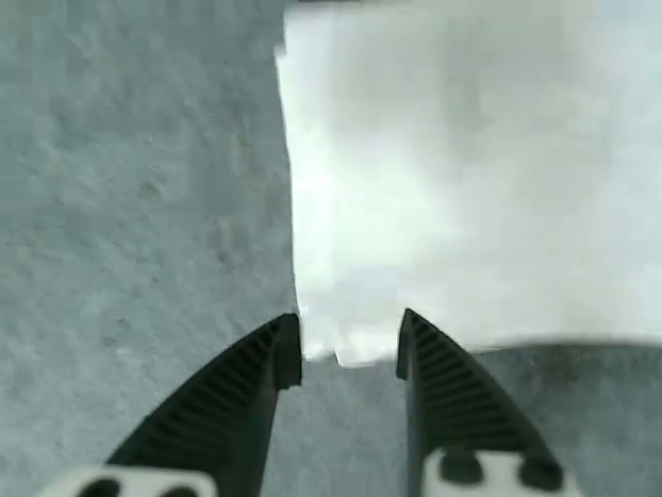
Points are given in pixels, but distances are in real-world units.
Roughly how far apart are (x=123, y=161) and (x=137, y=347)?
9.2 cm

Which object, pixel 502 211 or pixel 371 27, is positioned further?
pixel 502 211

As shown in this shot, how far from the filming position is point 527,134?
0.653ft

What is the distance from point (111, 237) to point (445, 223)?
153 mm

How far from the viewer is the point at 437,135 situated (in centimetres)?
19.9

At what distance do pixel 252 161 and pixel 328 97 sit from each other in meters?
0.042

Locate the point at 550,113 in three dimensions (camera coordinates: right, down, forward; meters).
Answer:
(0.093, -0.057, 0.196)

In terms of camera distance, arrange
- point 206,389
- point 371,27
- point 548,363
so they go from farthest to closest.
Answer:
point 548,363, point 371,27, point 206,389

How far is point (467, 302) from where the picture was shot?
22.4cm

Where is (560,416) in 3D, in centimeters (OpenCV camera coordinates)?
(11.9, 8.6, 24.3)

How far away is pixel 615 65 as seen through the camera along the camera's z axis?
190 millimetres

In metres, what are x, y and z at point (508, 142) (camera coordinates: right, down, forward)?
(0.077, -0.046, 0.200)

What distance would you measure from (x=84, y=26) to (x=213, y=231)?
96 mm

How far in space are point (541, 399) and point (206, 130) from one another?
20.9 cm

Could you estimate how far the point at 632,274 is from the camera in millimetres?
218

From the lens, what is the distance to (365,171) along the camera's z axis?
8.05 inches

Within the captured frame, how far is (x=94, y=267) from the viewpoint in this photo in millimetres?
220

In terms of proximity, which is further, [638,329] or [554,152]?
[638,329]

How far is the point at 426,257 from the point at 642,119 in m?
0.106

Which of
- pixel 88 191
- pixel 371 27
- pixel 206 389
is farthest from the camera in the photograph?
pixel 88 191

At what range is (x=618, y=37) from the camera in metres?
0.187

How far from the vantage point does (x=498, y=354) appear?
233 millimetres

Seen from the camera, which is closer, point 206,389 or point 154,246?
point 206,389
